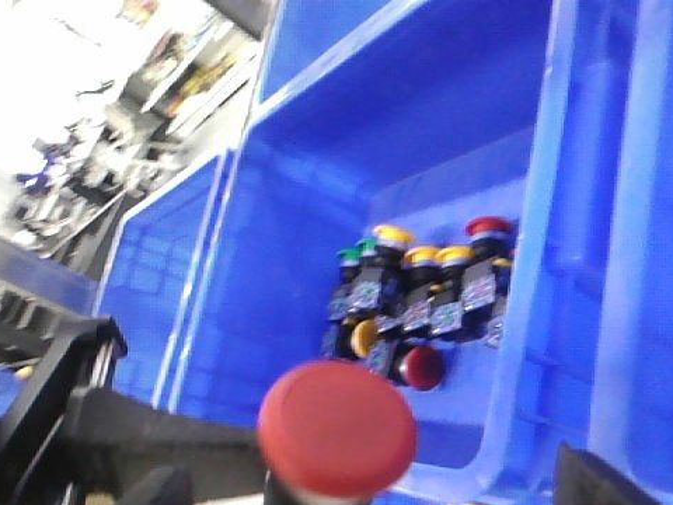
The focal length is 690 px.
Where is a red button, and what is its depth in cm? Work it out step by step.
Location: (337, 428)
Endpoints: (258, 429), (415, 429)
Apparent span = 415 - 258 = 157 px
Physical span: about 3.8 cm
Depth = focal length * physical span / apparent span = 690 * 3.8 / 157 = 16.7 cm
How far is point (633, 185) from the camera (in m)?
0.27
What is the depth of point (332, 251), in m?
0.74
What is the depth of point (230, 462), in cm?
21.5
